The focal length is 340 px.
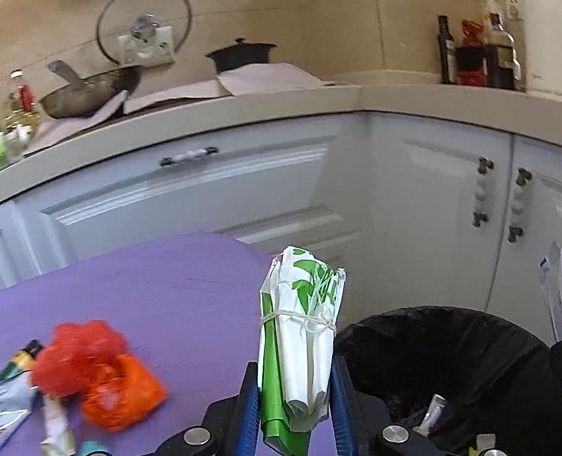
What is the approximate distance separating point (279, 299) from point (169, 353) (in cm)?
14.6

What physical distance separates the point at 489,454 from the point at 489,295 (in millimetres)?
567

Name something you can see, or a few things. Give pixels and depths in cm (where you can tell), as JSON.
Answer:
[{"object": "purple table", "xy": [192, 298], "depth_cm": 29.0}, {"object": "black-lined trash bin", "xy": [448, 353], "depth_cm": 32.7}, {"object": "green-and-white wrapper roll", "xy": [299, 342], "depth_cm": 10.9}, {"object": "kettle", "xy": [557, 42]}]

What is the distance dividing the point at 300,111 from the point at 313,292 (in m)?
0.62

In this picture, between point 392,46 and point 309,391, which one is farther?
point 392,46

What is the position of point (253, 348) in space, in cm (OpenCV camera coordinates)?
(-2.0, 8.2, 21.8)

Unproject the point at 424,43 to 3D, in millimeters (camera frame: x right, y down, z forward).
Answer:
(392, -552, 796)

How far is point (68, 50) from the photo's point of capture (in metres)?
0.89

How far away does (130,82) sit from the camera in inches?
30.61

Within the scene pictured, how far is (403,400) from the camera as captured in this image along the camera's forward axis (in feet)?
1.10

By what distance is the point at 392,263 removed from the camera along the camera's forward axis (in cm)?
80.3

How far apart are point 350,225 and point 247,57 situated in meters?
0.55

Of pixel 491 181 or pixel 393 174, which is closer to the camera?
pixel 491 181

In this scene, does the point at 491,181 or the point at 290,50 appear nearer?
the point at 491,181

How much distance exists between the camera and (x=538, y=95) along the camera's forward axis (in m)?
0.47

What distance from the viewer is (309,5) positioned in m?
1.04

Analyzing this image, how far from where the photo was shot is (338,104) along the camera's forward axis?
70.7 cm

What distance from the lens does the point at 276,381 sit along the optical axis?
0.331 feet
